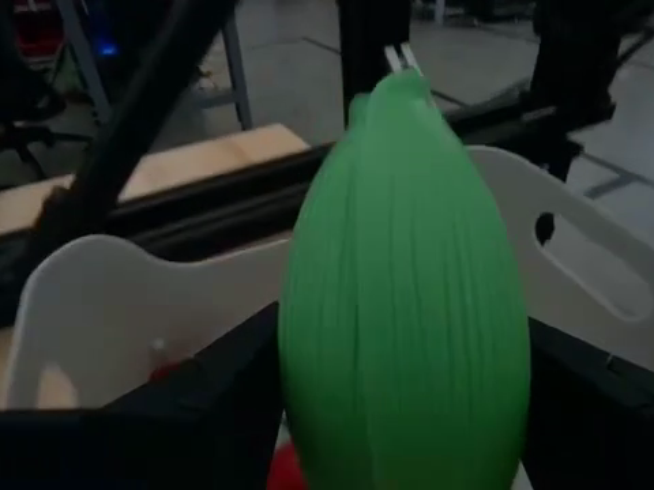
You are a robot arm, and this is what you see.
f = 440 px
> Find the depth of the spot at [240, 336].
Roughly 8.5 cm from the viewpoint.
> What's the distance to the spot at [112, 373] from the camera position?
Maybe 17.5 cm.
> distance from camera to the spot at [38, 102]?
237.4 cm or so.
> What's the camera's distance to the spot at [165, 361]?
It's roughly 20.3 cm from the lens.
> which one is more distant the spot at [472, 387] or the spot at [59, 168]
Looks like the spot at [59, 168].
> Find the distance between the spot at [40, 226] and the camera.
Roughly 24.9 cm.
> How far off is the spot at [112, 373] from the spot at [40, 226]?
Roughly 12.1 cm in a straight line.
